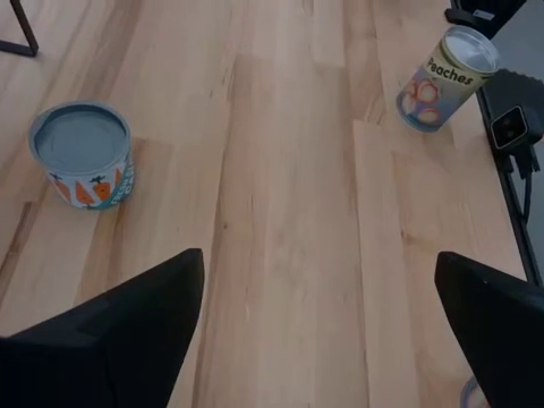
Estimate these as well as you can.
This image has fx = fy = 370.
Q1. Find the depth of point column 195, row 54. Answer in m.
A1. 0.406

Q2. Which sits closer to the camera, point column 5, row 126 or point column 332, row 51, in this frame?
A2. point column 5, row 126

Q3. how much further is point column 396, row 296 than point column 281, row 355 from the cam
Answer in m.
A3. 0.046

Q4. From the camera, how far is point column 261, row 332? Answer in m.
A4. 0.293

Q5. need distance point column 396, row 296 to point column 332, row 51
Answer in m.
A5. 0.311

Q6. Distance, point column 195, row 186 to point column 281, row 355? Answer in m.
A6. 0.163

